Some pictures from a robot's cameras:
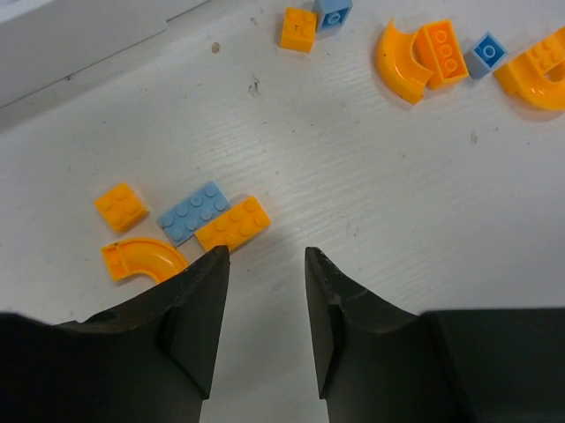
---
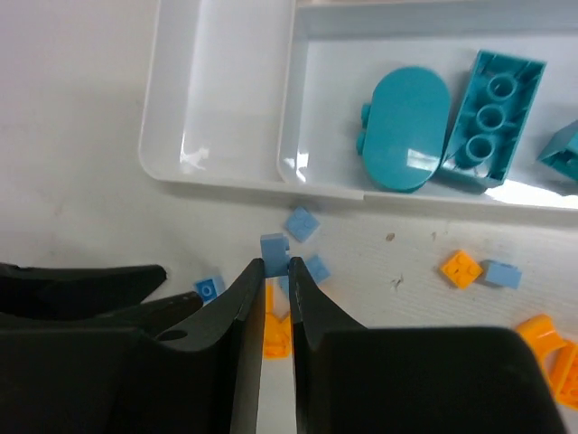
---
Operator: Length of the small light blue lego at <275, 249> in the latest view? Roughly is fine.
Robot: 2 cm.
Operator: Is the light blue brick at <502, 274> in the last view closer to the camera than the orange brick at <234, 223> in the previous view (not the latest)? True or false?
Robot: False.
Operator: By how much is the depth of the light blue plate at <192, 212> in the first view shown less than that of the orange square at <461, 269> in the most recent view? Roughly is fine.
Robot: 3 cm.
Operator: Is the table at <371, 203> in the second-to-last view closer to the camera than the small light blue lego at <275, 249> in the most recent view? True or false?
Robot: False.
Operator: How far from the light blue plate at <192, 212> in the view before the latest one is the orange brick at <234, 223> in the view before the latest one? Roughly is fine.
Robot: 2 cm.
